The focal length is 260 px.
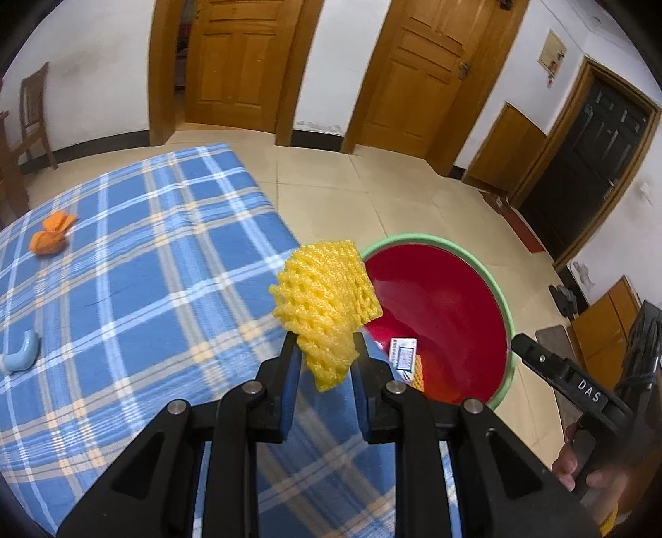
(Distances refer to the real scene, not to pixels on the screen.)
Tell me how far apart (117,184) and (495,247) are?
1862mm

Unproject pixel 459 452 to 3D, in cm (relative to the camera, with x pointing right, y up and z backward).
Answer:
(3.8, -5.2, -5.3)

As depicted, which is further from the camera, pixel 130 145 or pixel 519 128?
pixel 519 128

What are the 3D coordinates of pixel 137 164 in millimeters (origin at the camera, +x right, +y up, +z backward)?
(-268, 154, -260)

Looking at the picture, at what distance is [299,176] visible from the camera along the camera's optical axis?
4.371ft

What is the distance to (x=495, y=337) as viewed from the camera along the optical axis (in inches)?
11.28

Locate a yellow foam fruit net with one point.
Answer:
[325,290]

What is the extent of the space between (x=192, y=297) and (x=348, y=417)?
0.141m

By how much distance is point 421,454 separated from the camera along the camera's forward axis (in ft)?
0.157

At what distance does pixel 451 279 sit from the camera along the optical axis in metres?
0.348

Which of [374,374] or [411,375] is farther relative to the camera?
[411,375]

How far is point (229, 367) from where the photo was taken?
150 millimetres

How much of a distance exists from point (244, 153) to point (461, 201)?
1.583 meters

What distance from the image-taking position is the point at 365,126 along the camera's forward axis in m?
1.712

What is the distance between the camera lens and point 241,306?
0.590 feet

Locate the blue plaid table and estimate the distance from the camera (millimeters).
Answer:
(145, 269), 175 millimeters

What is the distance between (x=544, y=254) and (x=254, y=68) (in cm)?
281.9

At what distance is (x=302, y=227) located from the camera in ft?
3.548
